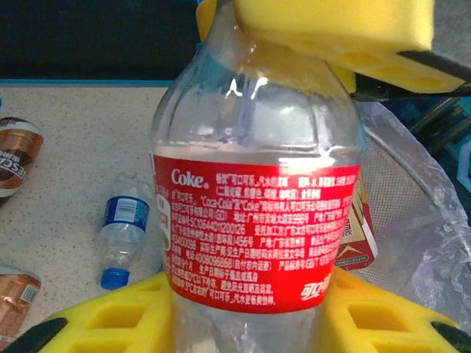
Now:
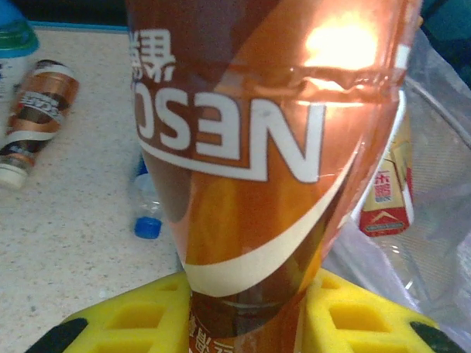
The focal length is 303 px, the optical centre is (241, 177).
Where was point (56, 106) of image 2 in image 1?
[17, 162]
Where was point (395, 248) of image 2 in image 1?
hidden
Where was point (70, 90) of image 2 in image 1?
[34, 145]
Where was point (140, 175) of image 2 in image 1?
[107, 225]
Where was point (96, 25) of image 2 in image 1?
[62, 79]
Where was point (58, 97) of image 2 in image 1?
[20, 153]
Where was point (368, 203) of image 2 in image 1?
hidden
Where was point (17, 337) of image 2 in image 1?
out of view
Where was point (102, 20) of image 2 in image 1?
[68, 75]
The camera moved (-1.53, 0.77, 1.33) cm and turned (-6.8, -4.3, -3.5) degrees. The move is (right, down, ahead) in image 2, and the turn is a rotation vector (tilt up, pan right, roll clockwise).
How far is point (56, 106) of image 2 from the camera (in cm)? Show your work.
Same point in image 1: (17, 162)
Lens distortion: small
With the camera's turn undone = (17, 162) rotated by (6.8, 4.3, 3.5) degrees = (50, 115)
Parallax in y = 115 - 106 = 9 px, too small to triangulate
Estimated depth: about 36.3 cm
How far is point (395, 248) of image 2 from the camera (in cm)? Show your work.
Same point in image 1: hidden, so can't triangulate
Estimated depth: about 31.4 cm
